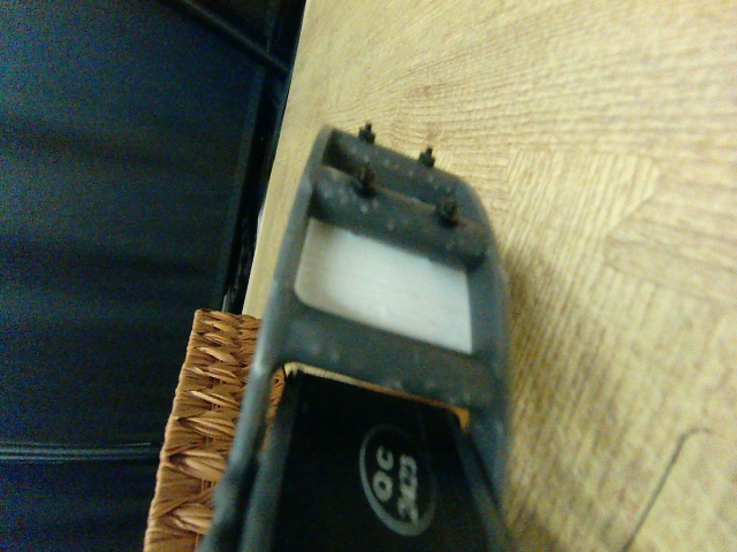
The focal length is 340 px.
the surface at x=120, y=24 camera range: 47.8 cm.
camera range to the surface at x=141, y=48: 49.3 cm.
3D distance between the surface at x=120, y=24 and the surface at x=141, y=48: 3.8 cm.
